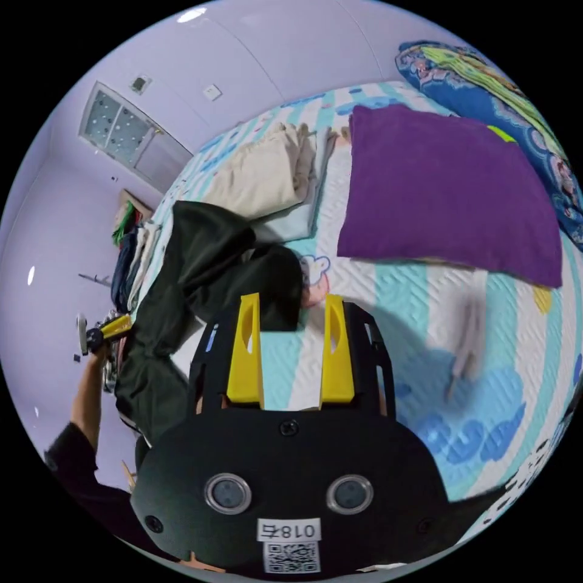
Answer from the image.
farther one between pixel (158, 321) and pixel (355, 368):
Pixel (158, 321).
pixel (183, 322)/pixel (338, 163) closer to camera:
Pixel (338, 163).
far object pixel (204, 228) vs pixel (387, 251):
Pixel (204, 228).
sensor-to-pixel (405, 350) distance:
5.0 inches.
Euclidean distance pixel (338, 163) to pixel (158, 321):
16.8 inches.
point-to-point distance pixel (405, 350)–pixel (183, 322):
12.2 inches.
